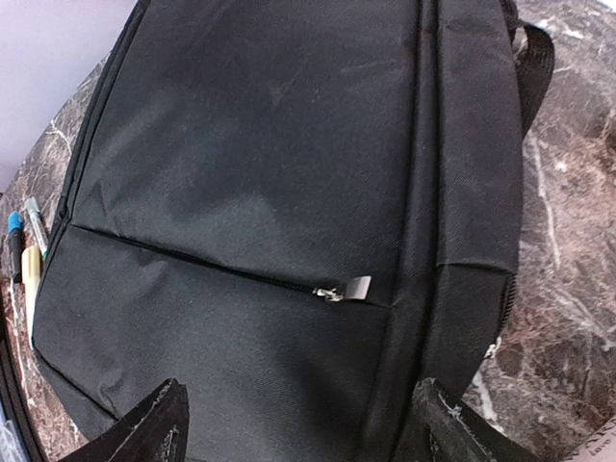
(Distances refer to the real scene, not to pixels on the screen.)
From the spot at [358, 231] to the spot at [74, 229] it is 0.21 m.
From the spot at [107, 320] to the spot at [388, 176] it is 0.18 m.
From the spot at [314, 147] to the spot at [279, 441] it is 0.13 m.
In the depth comparison of the spot at [107, 320] and the spot at [279, 441], the closer one is the spot at [279, 441].
Relative to the camera, the spot at [74, 229] is deeper than the spot at [392, 429] by 0.11 m.
From the viewpoint of this photo, the spot at [358, 231] is 0.13 m away.
The camera sees the spot at [388, 176] at a depth of 0.13 m.
The range from the camera to the spot at [314, 147] is 0.14 m.
